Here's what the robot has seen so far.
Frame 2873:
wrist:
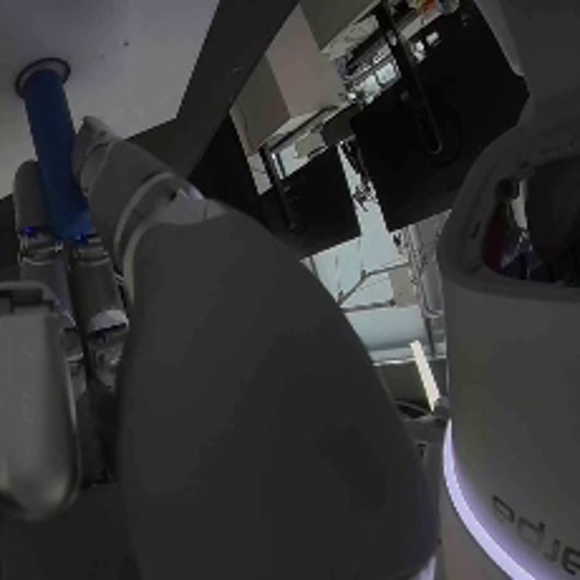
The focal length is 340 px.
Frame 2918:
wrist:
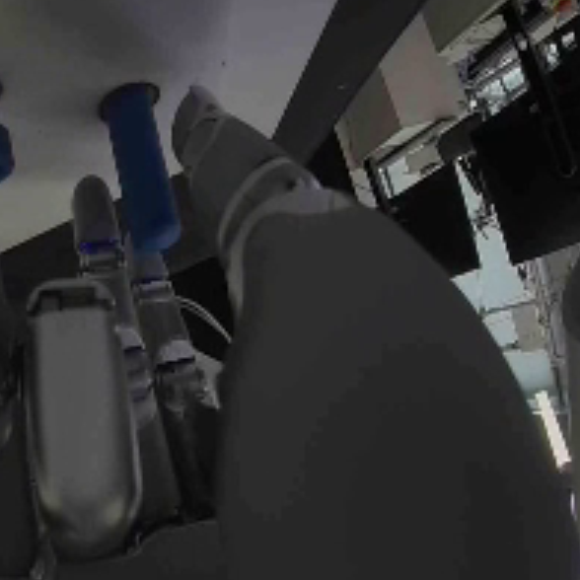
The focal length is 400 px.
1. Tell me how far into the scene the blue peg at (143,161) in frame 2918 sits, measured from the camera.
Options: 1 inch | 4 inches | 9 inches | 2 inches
4 inches
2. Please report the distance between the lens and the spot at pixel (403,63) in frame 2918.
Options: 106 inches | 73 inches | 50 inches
50 inches
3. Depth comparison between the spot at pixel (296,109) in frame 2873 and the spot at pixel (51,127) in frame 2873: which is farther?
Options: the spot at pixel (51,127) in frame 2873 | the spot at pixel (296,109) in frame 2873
the spot at pixel (296,109) in frame 2873
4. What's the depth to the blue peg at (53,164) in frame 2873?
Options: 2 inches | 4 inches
4 inches
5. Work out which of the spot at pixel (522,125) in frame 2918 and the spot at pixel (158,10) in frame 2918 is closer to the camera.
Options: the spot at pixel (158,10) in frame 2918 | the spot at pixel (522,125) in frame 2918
the spot at pixel (158,10) in frame 2918
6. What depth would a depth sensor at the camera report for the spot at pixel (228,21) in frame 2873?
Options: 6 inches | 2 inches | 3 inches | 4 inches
6 inches
